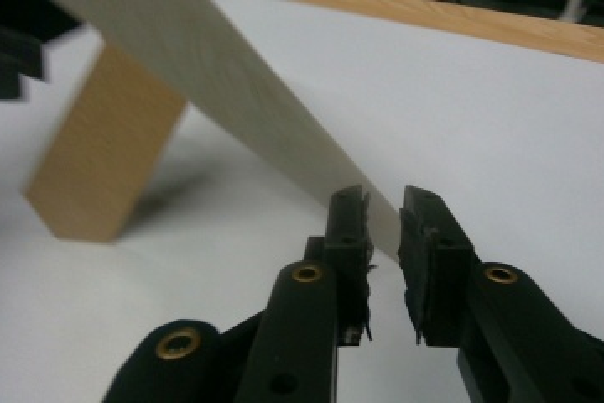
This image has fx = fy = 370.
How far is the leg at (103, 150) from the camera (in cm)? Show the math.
True size: about 6.0 cm
Opposite edges: (61, 128), (150, 176)
Size in the image = sqrt((150 - 61)^2 + (176 - 128)^2) = 101 px
Depth = focal length * true size / size in the image = 370 * 6.0 / 101 = 22.0 cm
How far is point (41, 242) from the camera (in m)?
0.258
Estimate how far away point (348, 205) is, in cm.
9.8
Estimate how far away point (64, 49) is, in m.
0.452
